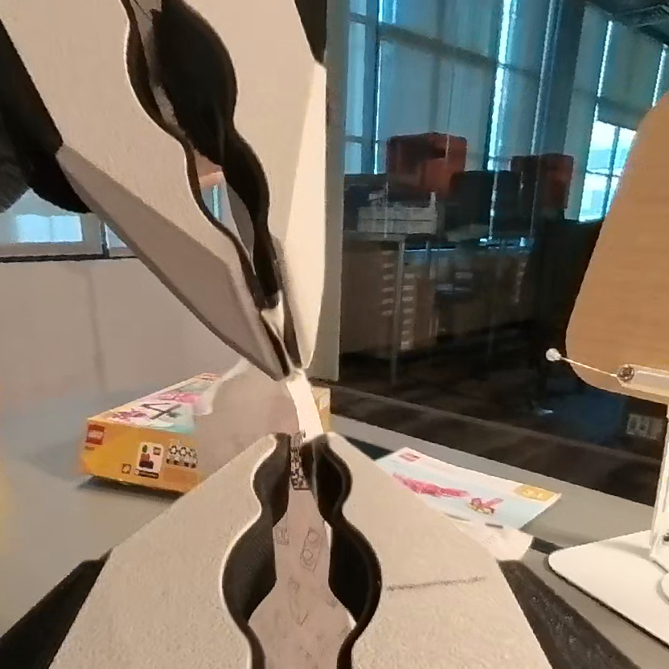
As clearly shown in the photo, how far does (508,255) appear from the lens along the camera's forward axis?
194.72 inches

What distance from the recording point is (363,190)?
4.282 metres

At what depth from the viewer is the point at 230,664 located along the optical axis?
71 mm

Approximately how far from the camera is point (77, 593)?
0.082 meters

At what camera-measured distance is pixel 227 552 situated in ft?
0.301
